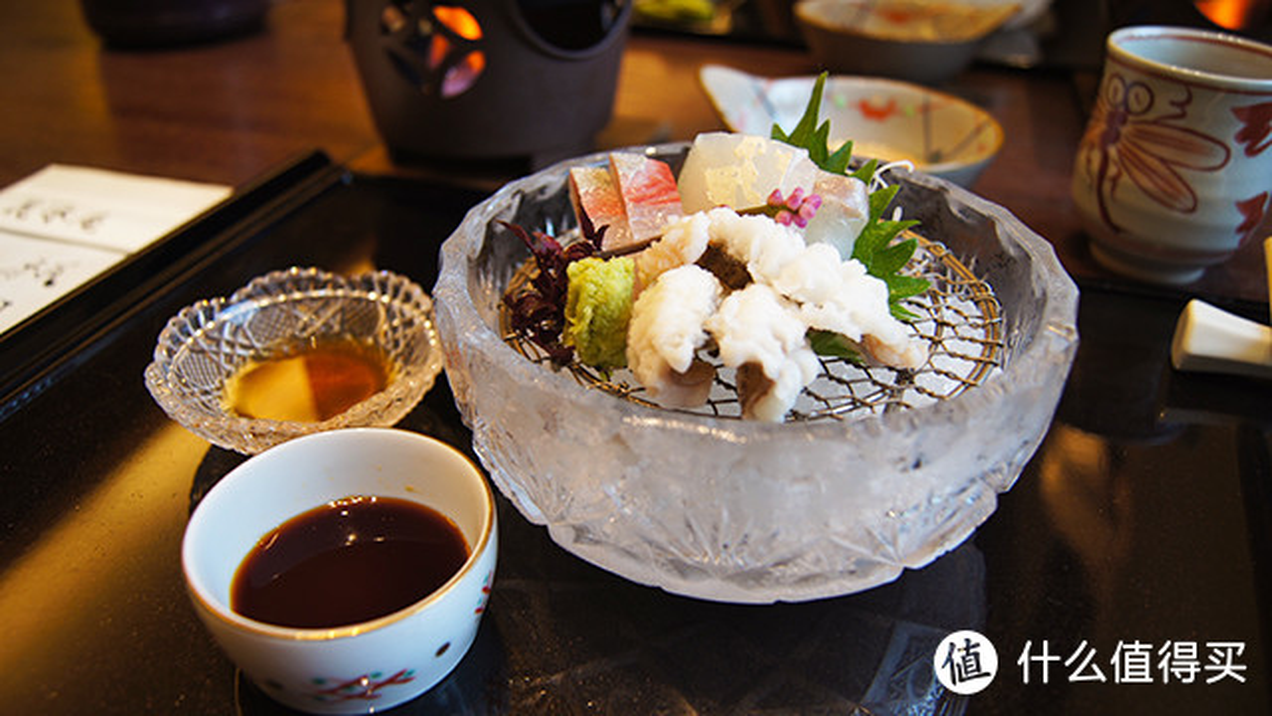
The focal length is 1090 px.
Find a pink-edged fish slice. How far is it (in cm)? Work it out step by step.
Position in the image: (646, 193)
Endpoints: (629, 152), (660, 233)
Size in the image = √((660 - 629)² + (233 - 152)²) = 87 px
Physical size ≈ 2.7 cm
Depth = focal length × physical size / size in the image = 1090 × 2.7 / 87 = 33.8 cm
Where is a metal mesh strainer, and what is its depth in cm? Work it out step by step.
Position in the image: (845, 380)
Endpoints: (515, 349), (1000, 337)
Size in the image = √((1000 - 515)² + (349 - 337)²) = 485 px
Physical size ≈ 14.6 cm
Depth = focal length × physical size / size in the image = 1090 × 14.6 / 485 = 32.8 cm
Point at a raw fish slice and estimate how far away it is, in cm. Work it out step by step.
Position in the image: (672, 337)
Endpoints: (664, 404), (680, 267)
Size in the image = √((680 - 664)² + (404 - 267)²) = 138 px
Physical size ≈ 3.5 cm
Depth = focal length × physical size / size in the image = 1090 × 3.5 / 138 = 27.6 cm
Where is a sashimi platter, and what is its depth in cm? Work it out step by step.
Position in the image: (750, 362)
Endpoints: (440, 333), (1066, 374)
Size in the image = √((1066 - 440)² + (374 - 333)²) = 627 px
Physical size ≈ 16.5 cm
Depth = focal length × physical size / size in the image = 1090 × 16.5 / 627 = 28.7 cm
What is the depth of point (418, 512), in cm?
30.6
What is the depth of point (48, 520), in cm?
32.9
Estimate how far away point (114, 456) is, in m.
0.354
